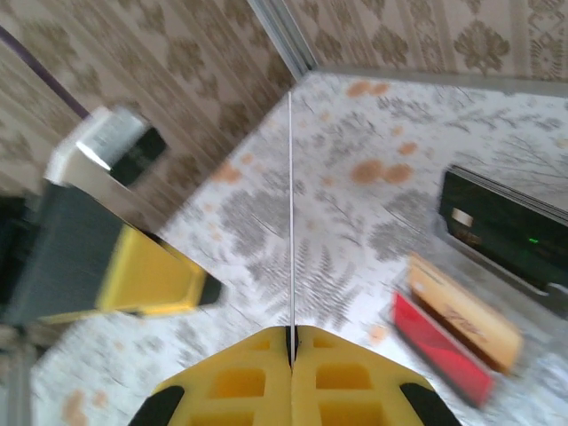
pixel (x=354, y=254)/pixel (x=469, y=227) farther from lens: pixel (x=354, y=254)
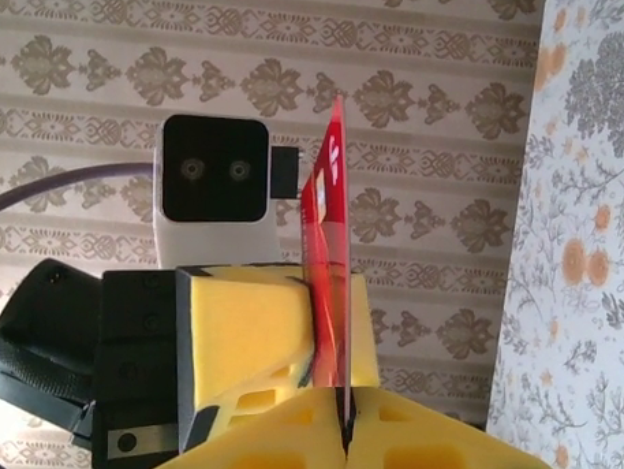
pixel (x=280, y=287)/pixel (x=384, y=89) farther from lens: pixel (x=384, y=89)
